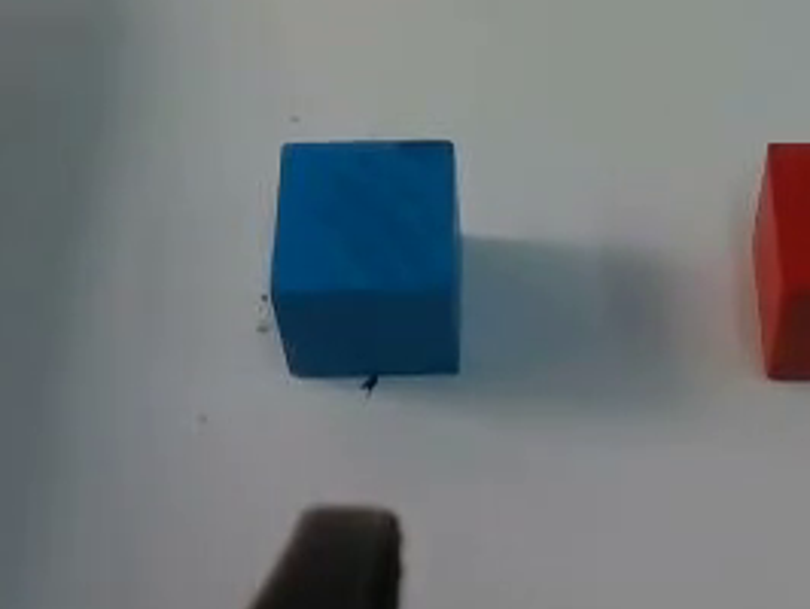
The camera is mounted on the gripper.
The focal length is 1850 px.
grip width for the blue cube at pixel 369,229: 5.0 centimeters
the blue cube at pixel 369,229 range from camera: 49.9 centimeters
